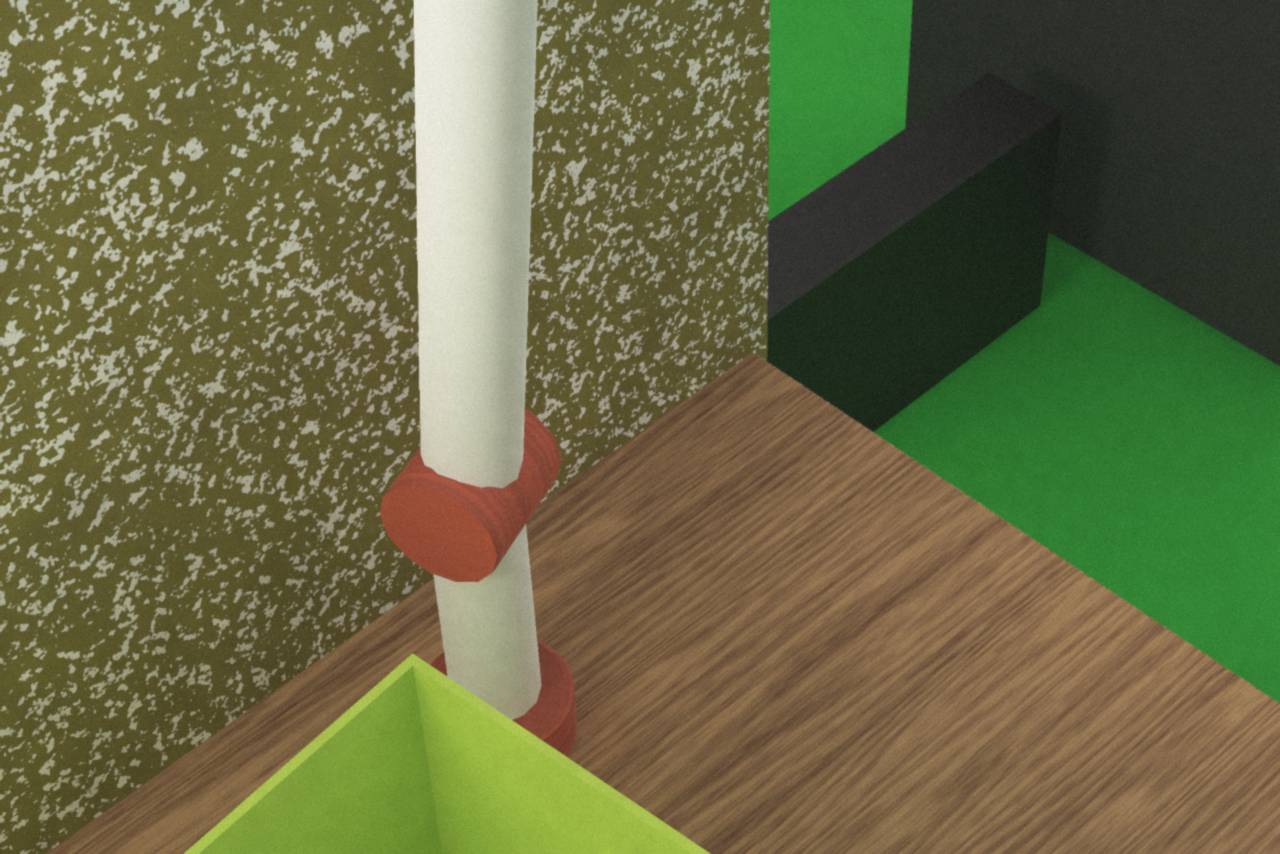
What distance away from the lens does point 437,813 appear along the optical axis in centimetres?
106.0

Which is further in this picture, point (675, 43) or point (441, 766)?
point (675, 43)

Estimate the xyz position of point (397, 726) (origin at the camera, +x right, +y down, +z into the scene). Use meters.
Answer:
(-0.100, 0.124, 1.001)

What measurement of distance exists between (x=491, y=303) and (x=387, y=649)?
0.324 meters

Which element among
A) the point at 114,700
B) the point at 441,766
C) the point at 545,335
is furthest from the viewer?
the point at 545,335

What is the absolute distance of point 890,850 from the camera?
1.121 meters

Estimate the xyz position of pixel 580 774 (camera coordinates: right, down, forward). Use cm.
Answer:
(-2.3, 13.6, 94.7)

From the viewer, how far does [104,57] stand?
2.999 ft

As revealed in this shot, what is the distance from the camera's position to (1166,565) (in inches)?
88.22

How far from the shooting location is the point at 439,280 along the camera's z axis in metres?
0.936

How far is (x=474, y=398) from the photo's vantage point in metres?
0.980

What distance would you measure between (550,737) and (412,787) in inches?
4.58

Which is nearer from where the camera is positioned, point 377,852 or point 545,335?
point 377,852

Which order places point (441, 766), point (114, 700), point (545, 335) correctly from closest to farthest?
1. point (441, 766)
2. point (114, 700)
3. point (545, 335)

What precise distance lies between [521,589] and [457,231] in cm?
22.6

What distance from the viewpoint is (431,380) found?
3.224ft

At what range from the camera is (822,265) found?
2.163 metres

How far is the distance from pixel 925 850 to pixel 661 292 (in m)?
0.326

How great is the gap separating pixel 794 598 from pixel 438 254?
1.231 feet

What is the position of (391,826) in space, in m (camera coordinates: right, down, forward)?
(-0.106, 0.171, 1.035)

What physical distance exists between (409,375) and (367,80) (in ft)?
0.571

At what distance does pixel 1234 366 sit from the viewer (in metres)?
2.423

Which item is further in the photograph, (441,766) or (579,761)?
(579,761)
